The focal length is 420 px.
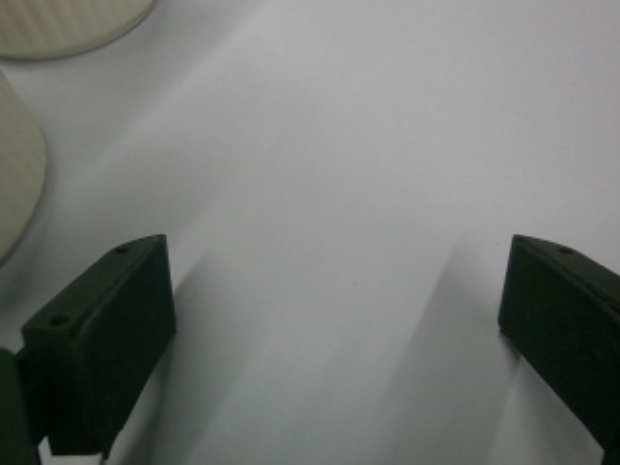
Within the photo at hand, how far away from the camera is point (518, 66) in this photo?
5.90 inches

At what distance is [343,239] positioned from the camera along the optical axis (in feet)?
0.371

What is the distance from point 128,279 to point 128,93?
0.090 m

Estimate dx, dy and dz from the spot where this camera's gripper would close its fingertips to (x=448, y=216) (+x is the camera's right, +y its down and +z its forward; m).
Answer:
(0.032, -0.011, 0.005)

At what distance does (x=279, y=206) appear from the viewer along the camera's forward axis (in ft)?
0.386

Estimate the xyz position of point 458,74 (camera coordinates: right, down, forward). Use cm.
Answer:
(5.1, -5.5, 14.7)

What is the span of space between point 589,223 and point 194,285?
109mm

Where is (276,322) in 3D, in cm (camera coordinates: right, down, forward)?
(-0.8, 2.2, 10.1)

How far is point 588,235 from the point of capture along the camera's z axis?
11.7 centimetres

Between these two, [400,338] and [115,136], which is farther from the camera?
[115,136]

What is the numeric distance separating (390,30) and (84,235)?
5.02 inches

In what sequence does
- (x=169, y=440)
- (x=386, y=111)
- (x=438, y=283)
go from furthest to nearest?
(x=386, y=111) → (x=438, y=283) → (x=169, y=440)

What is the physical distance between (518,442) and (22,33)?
0.178 meters

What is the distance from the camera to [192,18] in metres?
0.156

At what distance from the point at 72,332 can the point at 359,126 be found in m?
0.102

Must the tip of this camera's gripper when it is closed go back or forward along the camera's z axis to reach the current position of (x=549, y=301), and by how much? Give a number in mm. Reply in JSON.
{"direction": "back", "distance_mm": 37}

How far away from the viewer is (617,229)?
11.8cm

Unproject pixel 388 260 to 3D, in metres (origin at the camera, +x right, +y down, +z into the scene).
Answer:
(0.020, 0.007, 0.111)

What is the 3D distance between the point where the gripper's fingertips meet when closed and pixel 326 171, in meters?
0.027

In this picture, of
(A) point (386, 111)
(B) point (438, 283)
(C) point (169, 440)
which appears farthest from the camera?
(A) point (386, 111)

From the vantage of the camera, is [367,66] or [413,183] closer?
[413,183]

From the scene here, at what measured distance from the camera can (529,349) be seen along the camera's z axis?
0.269 feet

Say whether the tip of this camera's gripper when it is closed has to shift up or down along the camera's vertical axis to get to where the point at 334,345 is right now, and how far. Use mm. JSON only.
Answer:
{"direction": "down", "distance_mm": 20}

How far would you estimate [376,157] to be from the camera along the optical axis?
127 mm

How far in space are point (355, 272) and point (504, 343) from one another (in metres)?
0.039

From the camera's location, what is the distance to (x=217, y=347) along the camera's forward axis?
97 millimetres
